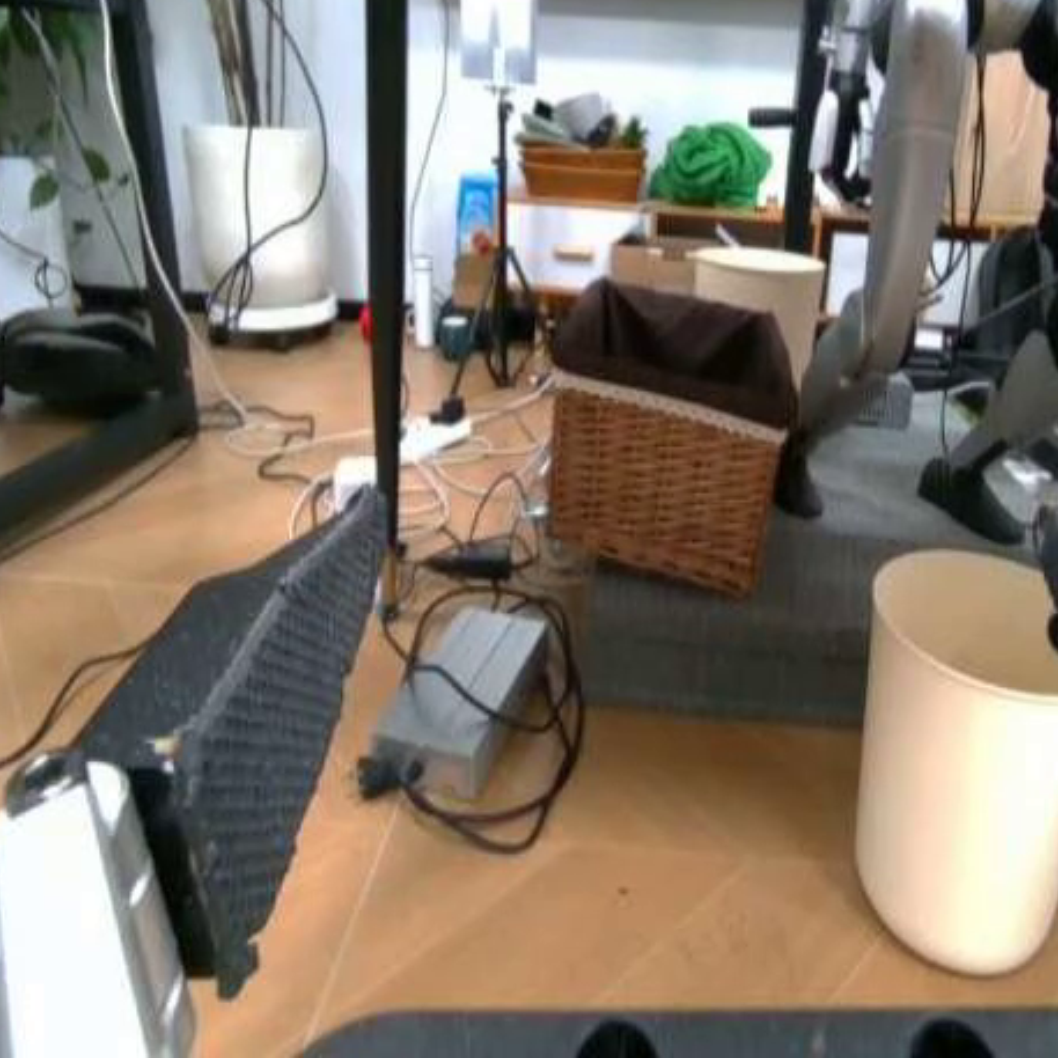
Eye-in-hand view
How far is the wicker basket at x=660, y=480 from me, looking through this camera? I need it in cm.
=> 99.5 cm.
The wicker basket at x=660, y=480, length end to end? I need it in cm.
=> 28.5 cm.
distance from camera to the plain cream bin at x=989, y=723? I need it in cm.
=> 61.9 cm.
